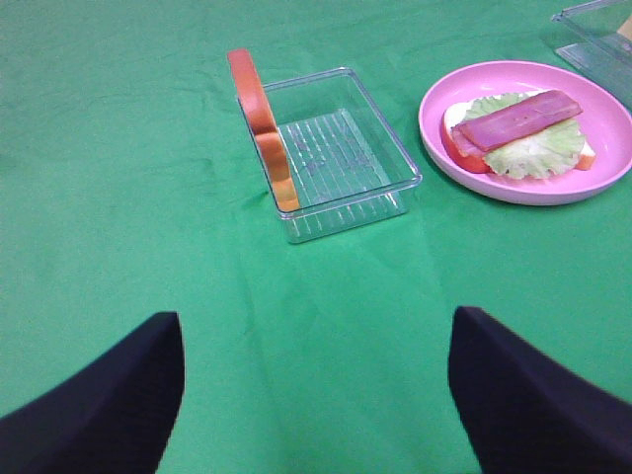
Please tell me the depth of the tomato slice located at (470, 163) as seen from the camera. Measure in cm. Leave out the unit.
48.1
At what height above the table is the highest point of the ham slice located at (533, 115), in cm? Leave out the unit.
4.0
